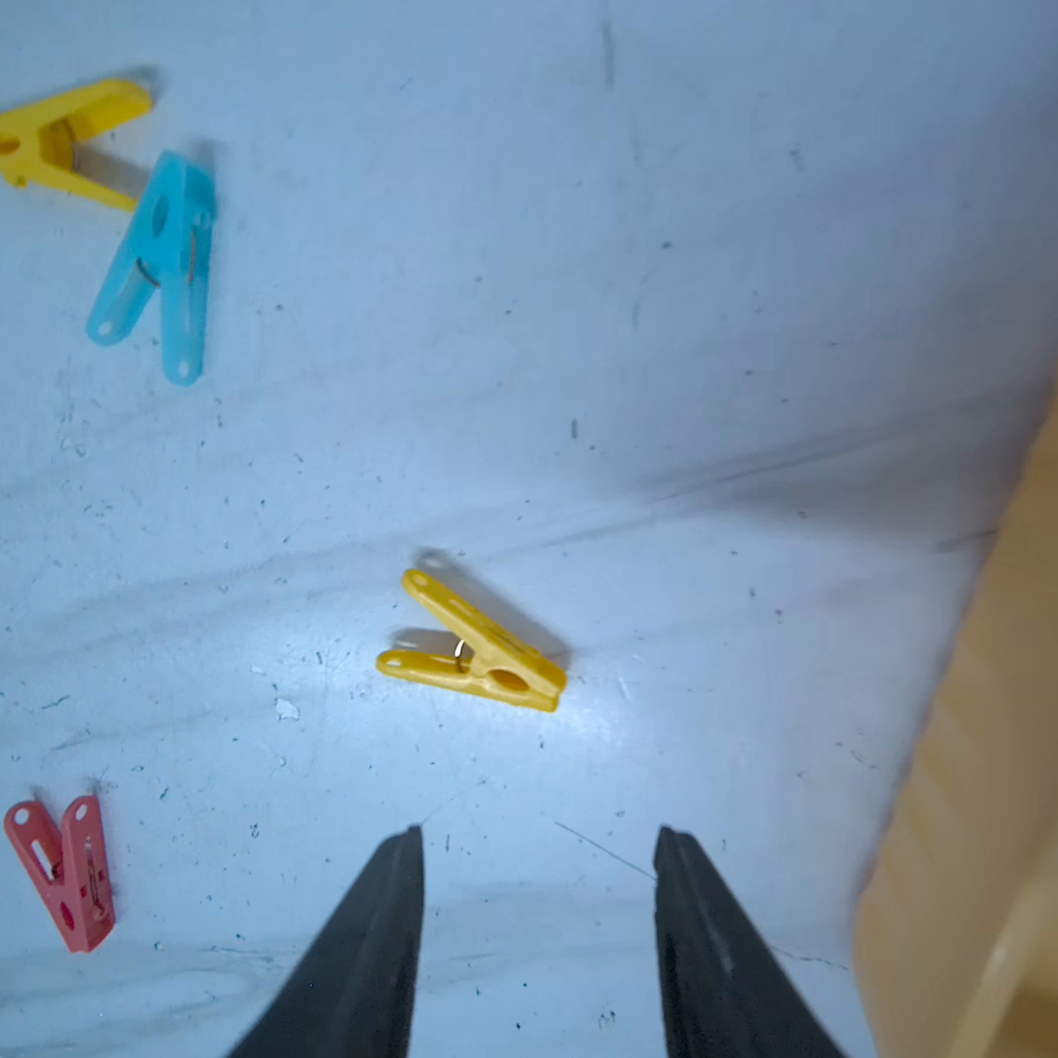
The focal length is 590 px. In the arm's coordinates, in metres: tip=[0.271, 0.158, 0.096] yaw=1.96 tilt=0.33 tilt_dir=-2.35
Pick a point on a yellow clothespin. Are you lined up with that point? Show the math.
Yellow clothespin: pixel (510, 674)
Spot straight below the gripper: (584, 660)
Error right in the picture ≈ -0.022 m
Error up in the picture ≈ -0.005 m
Picture right, in the arm's axes = (cos(yaw), sin(yaw)) = (cos(1.96), sin(1.96)) = (-0.379, 0.925)
Picture up, in the arm's axes = (-sin(yaw), cos(yaw)) = (-0.925, -0.379)
Move = error right × picture right + error up × picture up = -0.022 × (-0.379, 0.925) + (-0.005) × (-0.925, -0.379) = (0.013, -0.018) m
Target = tip + move = (0.271, 0.158) + (0.013, -0.018) = (0.284, 0.140) m
Distance to move = √(0.013² + (-0.018)²) = 0.022 m
Lined up (within 0.02 m)? 0.022 ≥ 0.02, so no
